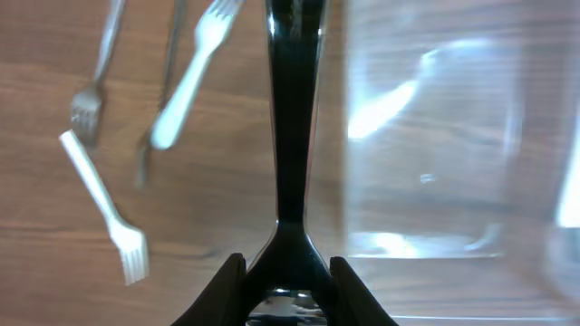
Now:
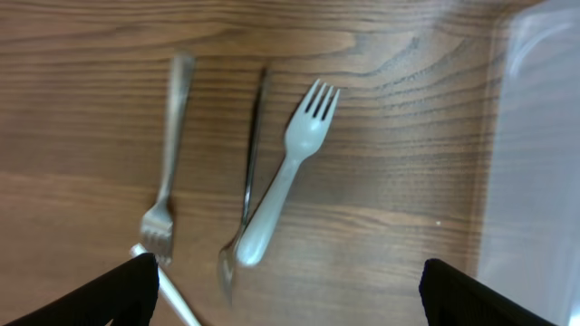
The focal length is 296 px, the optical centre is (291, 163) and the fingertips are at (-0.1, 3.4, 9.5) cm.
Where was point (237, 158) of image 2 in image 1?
[160, 53]
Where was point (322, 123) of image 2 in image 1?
[223, 22]
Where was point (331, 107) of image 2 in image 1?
[232, 9]
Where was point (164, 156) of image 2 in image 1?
[102, 48]
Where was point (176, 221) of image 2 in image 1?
[105, 108]
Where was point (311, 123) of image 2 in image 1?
[215, 21]
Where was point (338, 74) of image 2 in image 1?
out of view
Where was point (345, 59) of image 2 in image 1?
out of view
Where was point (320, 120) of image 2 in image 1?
[221, 19]
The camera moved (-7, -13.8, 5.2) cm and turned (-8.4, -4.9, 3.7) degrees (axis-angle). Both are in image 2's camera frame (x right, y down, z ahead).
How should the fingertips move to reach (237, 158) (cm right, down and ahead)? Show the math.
Same point in image 1: (160, 53)
Lens distortion: small
Without the rotation = (160, 53) rotated by (8.4, 4.9, -3.7) degrees = (174, 14)
Disparity in y = 14 - 158 = -144 px
Pixels from centre = 14 - 163 = -149 px
Depth = (focal length * move down - pixels from centre * move ahead) / disparity = (296 * (-13.8) - (-149) * 5.2) / (-144) = (-4084.8 - (-774.8)) / (-144) = -3310 / (-144) = 23.0 cm
Right of the camera = (x - centre x) * depth / focal length = (237 - 291) * 23.0 / 296 = -4.2 cm
Down from the camera = (y - centre y) * depth / focal length = (158 - 163) * 23.0 / 296 = -0.4 cm
From the fingertips = (right, down, depth) - fingertips = (-4.2, -0.4, 23.0) - (-0.1, 3.4, 9.5) = (-4.1, -3.8, 13.5) cm
Would the fingertips close on that exact spot? no
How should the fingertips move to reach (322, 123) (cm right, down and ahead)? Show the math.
Same point in image 1: (223, 22)
Lens distortion: small
Without the rotation = (223, 22) rotated by (8.4, 4.9, -3.7) degrees = (234, -28)
Disparity in y = -28 - 123 = -151 px
Pixels from centre = -28 - 163 = -191 px
Depth = (focal length * move down - pixels from centre * move ahead) / disparity = (296 * (-13.8) - (-191) * 5.2) / (-151) = (-4084.8 - (-993.2)) / (-151) = -3091.6 / (-151) = 20.5 cm
Right of the camera = (x - centre x) * depth / focal length = (322 - 291) * 20.5 / 296 = 2.1 cm
Down from the camera = (y - centre y) * depth / focal length = (123 - 163) * 20.5 / 296 = -2.8 cm
From the fingertips = (right, down, depth) - fingertips = (2.1, -2.8, 20.5) - (-0.1, 3.4, 9.5) = (2.2, -6.2, 11.0) cm
Would the fingertips close on that exact spot? no
